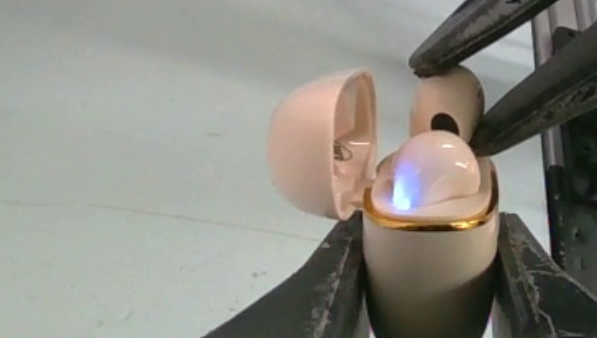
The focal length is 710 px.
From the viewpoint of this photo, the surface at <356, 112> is 13 centimeters away.
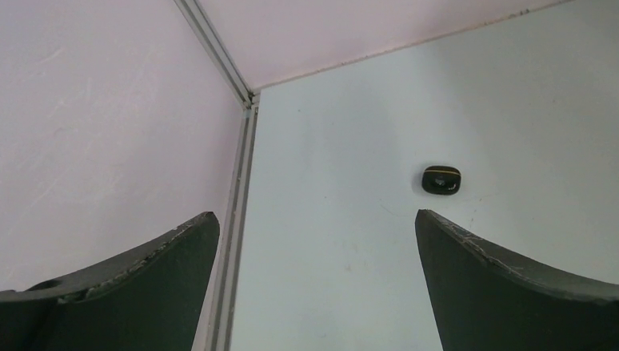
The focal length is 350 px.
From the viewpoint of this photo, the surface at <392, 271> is 45 centimeters away.
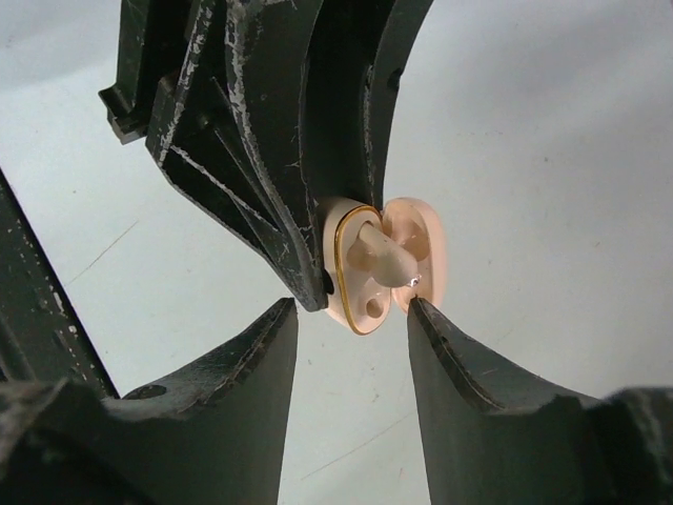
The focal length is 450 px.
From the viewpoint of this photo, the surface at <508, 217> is 44 centimeters away.
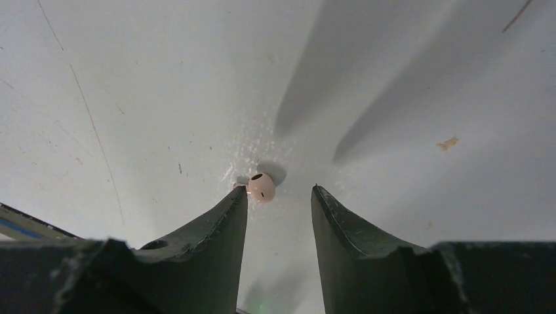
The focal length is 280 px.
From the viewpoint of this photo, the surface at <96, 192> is 26 centimeters away.
